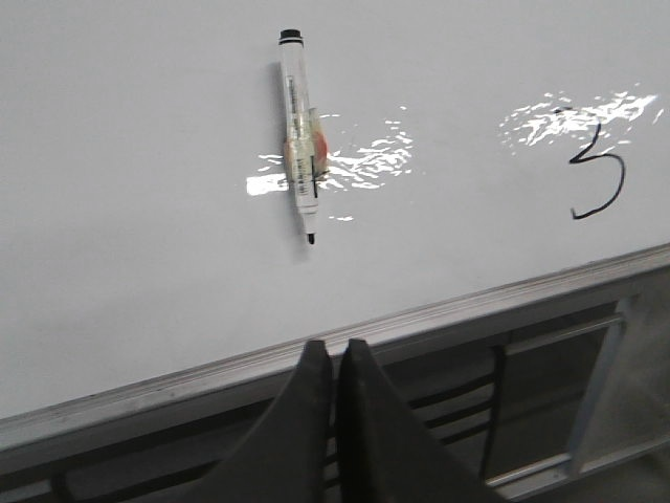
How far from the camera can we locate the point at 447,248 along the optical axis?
0.381m

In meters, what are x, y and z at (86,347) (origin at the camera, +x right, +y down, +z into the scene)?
(-0.158, 0.074, 0.329)

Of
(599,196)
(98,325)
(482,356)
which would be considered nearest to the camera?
(98,325)

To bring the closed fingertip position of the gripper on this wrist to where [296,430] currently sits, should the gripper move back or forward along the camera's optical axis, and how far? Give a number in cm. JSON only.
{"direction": "back", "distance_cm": 3.9}

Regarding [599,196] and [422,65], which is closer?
[422,65]

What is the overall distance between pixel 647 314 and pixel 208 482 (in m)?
0.566

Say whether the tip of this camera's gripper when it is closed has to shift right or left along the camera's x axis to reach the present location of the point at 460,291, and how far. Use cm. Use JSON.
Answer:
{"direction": "right", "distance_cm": 9.3}

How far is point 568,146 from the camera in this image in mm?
398

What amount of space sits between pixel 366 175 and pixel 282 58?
0.317 ft

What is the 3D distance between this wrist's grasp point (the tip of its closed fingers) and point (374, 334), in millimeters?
259

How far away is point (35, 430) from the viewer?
1.061ft

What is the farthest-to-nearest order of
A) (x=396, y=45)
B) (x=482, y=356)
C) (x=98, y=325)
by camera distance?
1. (x=482, y=356)
2. (x=396, y=45)
3. (x=98, y=325)

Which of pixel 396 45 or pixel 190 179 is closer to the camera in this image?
pixel 190 179

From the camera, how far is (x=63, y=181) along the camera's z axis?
32.1 centimetres

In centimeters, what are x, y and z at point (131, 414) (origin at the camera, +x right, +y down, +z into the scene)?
(-13.2, 11.9, 33.7)

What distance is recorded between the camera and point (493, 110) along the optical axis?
0.383 metres

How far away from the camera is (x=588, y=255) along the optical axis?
16.02 inches

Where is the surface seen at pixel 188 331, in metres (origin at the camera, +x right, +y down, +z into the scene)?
(-0.097, 0.067, 0.342)

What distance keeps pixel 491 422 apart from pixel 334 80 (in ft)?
1.287

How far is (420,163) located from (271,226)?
0.116 m

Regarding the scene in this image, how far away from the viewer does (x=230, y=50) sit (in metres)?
0.339

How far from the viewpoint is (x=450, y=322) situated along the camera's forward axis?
38.1cm

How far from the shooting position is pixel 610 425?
660 millimetres

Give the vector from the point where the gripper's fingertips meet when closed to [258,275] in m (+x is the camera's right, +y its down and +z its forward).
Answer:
(-0.052, -0.003, 0.234)

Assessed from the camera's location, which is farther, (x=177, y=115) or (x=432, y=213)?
(x=432, y=213)

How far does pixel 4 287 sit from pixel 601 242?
1.381 feet

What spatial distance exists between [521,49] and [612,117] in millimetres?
93
